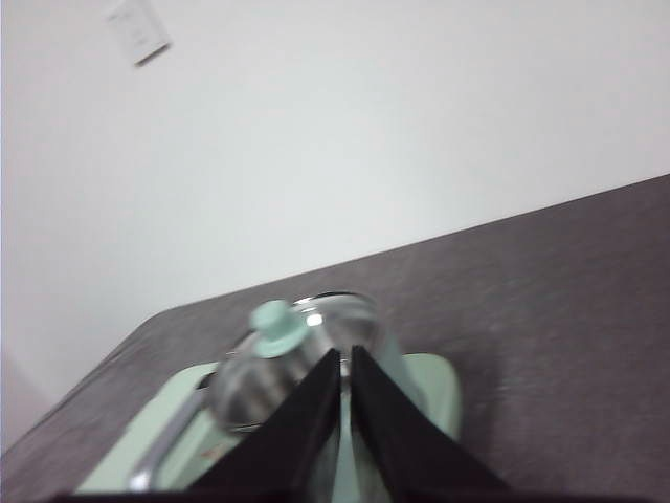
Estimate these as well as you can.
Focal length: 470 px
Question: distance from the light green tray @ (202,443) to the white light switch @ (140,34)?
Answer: 69.4 centimetres

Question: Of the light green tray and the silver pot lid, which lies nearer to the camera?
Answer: the silver pot lid

